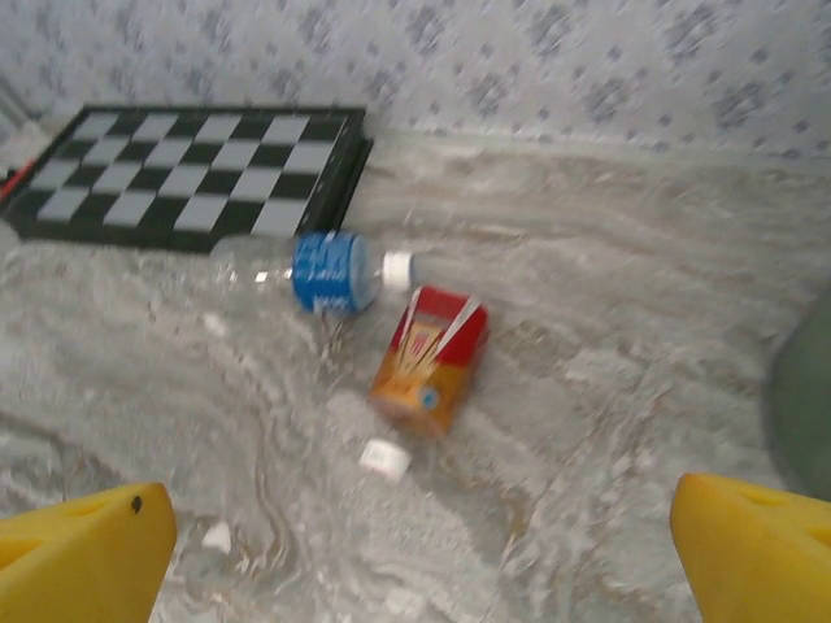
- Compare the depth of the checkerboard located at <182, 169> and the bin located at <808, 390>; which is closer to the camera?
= bin
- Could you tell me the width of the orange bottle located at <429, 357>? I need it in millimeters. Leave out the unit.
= 61
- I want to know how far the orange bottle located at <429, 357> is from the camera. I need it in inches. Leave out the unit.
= 12.9
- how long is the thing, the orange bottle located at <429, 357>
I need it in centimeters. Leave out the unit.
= 9.5
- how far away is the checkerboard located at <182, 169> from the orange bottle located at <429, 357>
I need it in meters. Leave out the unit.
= 0.346
